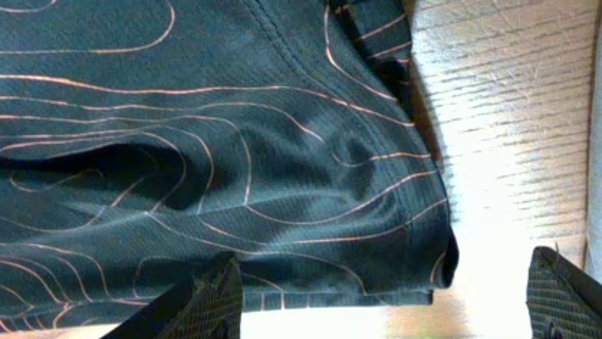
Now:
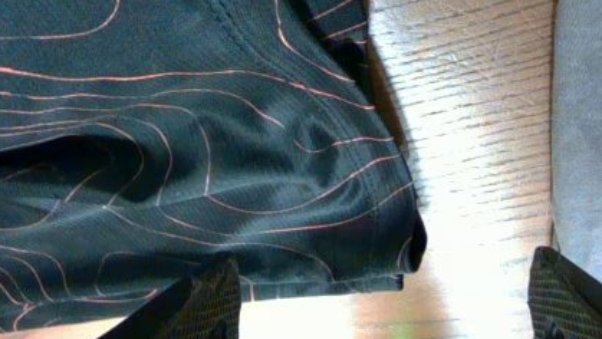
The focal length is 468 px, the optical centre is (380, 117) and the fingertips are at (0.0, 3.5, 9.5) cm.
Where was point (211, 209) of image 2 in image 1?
[247, 218]
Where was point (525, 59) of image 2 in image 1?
[564, 79]
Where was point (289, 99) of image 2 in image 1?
[330, 115]
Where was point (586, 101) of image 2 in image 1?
out of view
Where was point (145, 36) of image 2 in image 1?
[198, 52]
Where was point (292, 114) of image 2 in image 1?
[332, 128]
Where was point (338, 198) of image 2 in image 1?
[372, 212]
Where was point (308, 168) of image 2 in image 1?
[345, 182]
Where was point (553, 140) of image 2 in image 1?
[590, 159]
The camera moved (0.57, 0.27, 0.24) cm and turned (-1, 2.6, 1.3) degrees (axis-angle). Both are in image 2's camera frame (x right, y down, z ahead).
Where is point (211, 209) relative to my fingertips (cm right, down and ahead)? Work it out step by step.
In image 1: (247, 218)
Lens distortion: small
Without the rotation = (247, 218) rotated by (1, -2.6, -1.3) degrees = (227, 214)
Shift in x = 227 − 211 = 16 px
Pixels from centre = 227 − 380 = -153 px
Depth = (focal length × move right − pixels from centre × move ahead) ÷ shift = (468 × 0.57 − (-153) × 0.24) ÷ 16 = (266.76 − (-36.72)) ÷ 16 = 303.48 ÷ 16 = 19.0 cm
Right of the camera = (x − centre x) × depth ÷ focal length = (211 − 380) × 19.0 ÷ 468 = -6.9 cm
Down from the camera = (y − centre y) × depth ÷ focal length = (209 − 117) × 19.0 ÷ 468 = 3.7 cm
From the fingertips = (right, down, depth) − fingertips = (-6.9, 3.7, 19.0) − (0.0, 3.5, 9.5) = (-6.9, 0.2, 9.5) cm
Would closing now pinch that exact spot? no
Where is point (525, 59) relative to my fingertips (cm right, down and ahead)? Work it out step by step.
In image 1: (564, 79)
Lens distortion: small, but the parallax is too slight for a reliable depth
Depth ≈ 15.1 cm
Right of the camera = (x − centre x) × depth ÷ focal length = (525 − 380) × 15.1 ÷ 468 = 4.7 cm
Down from the camera = (y − centre y) × depth ÷ focal length = (59 − 117) × 15.1 ÷ 468 = -1.9 cm
From the fingertips = (right, down, depth) − fingertips = (4.7, -1.9, 15.1) − (0.0, 3.5, 9.5) = (4.7, -5.4, 5.6) cm
Would closing now pinch that exact spot? no
